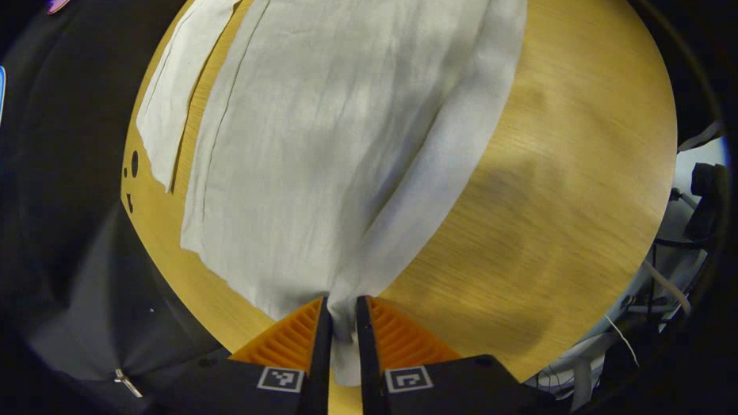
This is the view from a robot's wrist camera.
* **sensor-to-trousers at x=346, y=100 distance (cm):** 13.3
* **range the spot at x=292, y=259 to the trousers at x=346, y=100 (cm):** 12.0
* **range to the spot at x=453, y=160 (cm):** 11.2
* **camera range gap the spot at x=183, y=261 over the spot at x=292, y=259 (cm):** 9.3
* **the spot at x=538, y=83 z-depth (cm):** 8.8
